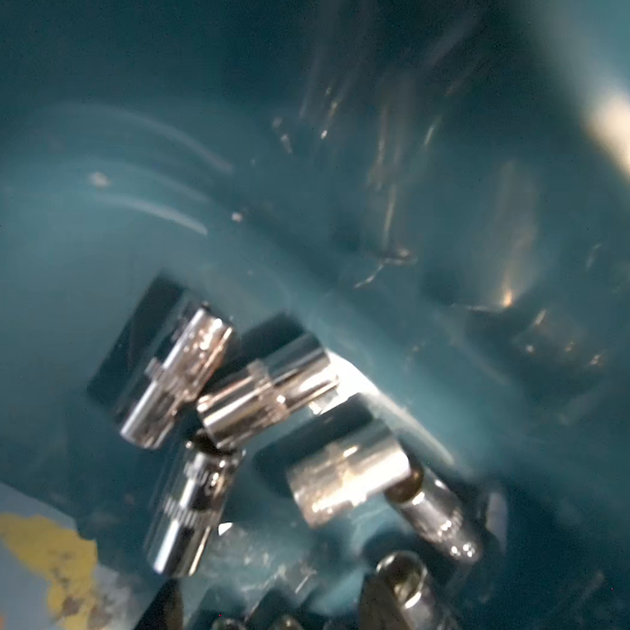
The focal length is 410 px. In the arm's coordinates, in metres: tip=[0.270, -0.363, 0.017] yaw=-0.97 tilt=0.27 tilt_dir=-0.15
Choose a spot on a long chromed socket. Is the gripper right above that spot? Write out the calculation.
Long chromed socket: at (361, 462)
Spot straight below the gripper: (274, 565)
Offset right in the image ≈ 0.019 m
Offset up in the image ≈ 0.026 m
Image right, in the arm's axes = (cos(yaw), sin(yaw)) = (cos(-0.97), sin(-0.97)) = (0.565, -0.825)
Image up, in the arm's axes = (-sin(yaw), cos(yaw)) = (0.825, 0.565)
Move = offset right · image right + offset up · image up = 0.019 · (0.565, -0.825) + 0.026 · (0.825, 0.565) = (0.032, -0.001) m
Goal = tip + move = (0.270, -0.363) + (0.032, -0.001) = (0.302, -0.364) m
Distance to move = √(0.032² + (-0.001)²) = 0.032 m
Lined up (within 0.02 m)? 0.032 ≥ 0.02, so no
